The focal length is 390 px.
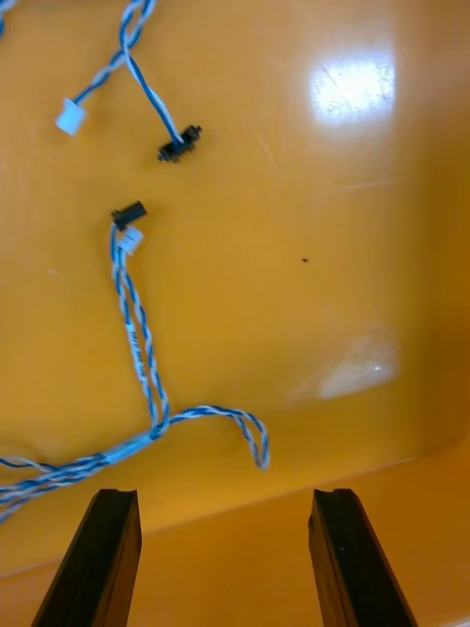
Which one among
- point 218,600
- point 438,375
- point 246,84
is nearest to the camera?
point 246,84

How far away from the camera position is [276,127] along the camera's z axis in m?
0.129

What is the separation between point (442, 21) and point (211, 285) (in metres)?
0.117

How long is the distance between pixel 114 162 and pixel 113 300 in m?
0.046

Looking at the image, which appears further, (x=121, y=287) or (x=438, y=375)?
(x=438, y=375)

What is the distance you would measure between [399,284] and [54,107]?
13.9 centimetres

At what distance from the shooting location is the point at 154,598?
0.491 feet

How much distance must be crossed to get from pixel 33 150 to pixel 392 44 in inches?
4.78

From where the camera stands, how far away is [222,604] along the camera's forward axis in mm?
144

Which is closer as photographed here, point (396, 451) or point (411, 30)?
point (411, 30)

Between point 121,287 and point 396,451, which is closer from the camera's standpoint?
point 121,287

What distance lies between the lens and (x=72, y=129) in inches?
4.38

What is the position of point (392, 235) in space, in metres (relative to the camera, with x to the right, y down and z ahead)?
(0.064, -0.030, 0.149)

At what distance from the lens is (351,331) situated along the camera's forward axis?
160 mm

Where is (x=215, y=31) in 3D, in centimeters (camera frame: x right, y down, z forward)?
(-0.3, -8.6, 11.7)

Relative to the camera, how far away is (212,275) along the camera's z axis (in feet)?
0.463

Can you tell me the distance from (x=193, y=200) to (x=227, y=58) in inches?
1.75

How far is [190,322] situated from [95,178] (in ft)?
0.193

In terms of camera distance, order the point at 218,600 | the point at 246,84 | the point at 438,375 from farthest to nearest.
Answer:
the point at 438,375
the point at 218,600
the point at 246,84

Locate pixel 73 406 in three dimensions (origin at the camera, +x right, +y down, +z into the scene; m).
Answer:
(-0.058, 0.035, 0.147)

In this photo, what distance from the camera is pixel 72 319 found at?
0.448 ft

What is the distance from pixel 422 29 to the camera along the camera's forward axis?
0.127m

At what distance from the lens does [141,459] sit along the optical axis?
0.160 m
